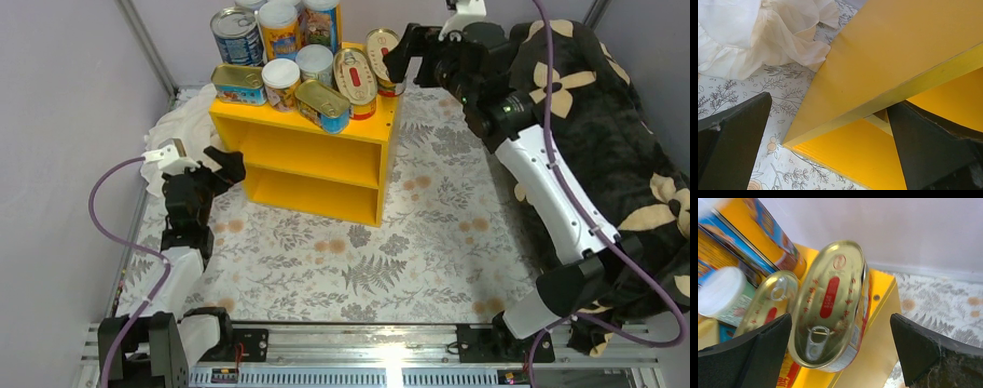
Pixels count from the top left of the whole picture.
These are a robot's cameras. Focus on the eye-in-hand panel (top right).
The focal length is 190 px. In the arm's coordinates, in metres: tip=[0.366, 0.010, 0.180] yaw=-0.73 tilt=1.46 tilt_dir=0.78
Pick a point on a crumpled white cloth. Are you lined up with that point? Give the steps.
Crumpled white cloth: pixel (736, 12)
Going straight down, the gripper lands at: (768, 142)
Error right in the image ≈ -0.087 m
Error up in the image ≈ 0.125 m
Image right, in the arm's axes = (cos(yaw), sin(yaw)) = (cos(-0.73), sin(-0.73)) = (0.745, -0.667)
Image up, in the arm's axes = (-sin(yaw), cos(yaw)) = (0.667, 0.745)
Move = error right * image right + error up * image up = -0.087 * (0.745, -0.667) + 0.125 * (0.667, 0.745) = (0.019, 0.151) m
New position = tip + move = (0.366, 0.010) + (0.019, 0.151) = (0.385, 0.161) m
Length of the move = sqrt(0.019^2 + 0.151^2) = 0.152 m
Lined up (within 0.02 m)? 0.152 >= 0.02, so no
